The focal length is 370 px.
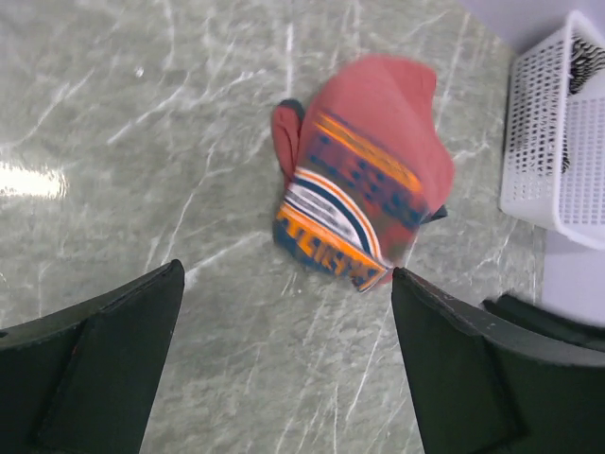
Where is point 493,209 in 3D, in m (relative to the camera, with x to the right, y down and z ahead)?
(0.327, -0.034, 0.624)

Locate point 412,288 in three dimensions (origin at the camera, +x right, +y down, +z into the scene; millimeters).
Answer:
(37, 19, 123)

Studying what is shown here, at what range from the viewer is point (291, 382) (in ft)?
1.30

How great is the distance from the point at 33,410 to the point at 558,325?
38.5cm

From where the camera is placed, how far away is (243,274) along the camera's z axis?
0.36 metres

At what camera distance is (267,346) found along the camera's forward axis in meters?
0.38

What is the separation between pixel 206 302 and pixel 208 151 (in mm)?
139

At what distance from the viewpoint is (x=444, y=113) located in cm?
54.4

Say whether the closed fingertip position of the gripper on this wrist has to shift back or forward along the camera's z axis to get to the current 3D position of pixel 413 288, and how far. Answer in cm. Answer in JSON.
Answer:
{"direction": "back", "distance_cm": 2.7}

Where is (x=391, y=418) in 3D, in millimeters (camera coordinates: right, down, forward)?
(120, 249, 485)

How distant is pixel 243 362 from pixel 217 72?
0.28 metres

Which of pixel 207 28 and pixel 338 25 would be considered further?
pixel 338 25

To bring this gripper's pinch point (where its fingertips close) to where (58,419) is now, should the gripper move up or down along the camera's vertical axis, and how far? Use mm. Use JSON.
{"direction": "down", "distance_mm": 21}

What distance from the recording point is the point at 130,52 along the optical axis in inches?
11.93

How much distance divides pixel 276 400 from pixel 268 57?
355 mm

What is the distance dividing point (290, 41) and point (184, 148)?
0.556 feet

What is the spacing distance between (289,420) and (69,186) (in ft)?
1.02

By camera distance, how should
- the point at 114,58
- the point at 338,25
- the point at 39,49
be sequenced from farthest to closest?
the point at 338,25, the point at 114,58, the point at 39,49

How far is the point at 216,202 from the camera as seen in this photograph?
346mm

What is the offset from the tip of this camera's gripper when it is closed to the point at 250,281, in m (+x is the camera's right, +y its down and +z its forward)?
(-0.045, 0.034, 0.217)

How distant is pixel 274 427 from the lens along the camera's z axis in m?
0.38

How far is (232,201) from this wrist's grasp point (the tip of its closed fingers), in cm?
21.9

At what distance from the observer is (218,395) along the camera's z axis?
1.144 feet

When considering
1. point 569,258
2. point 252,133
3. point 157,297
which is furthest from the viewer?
point 569,258

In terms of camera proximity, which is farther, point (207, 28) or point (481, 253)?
point (481, 253)

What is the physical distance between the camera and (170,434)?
323 mm

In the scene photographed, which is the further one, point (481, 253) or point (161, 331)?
point (481, 253)
